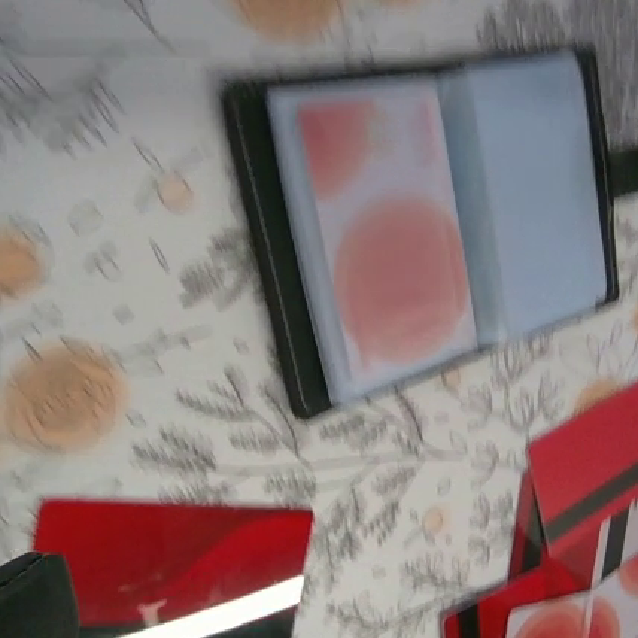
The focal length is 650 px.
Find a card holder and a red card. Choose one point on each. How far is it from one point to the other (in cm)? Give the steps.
Card holder: at (431, 178), depth ≈ 21.4 cm
Red card: at (167, 559), depth ≈ 19.4 cm
Gap in the image plane ≈ 14.5 cm
Depth gap = 21.4 − 19.4 = 2.0 cm
Distance = √(gap in the image plane² + depth gap²) = √(14.5² + 2.0²) = 14.6 cm
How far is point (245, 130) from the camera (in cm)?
18.4
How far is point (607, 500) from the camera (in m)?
0.29
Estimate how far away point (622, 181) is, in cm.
26.5
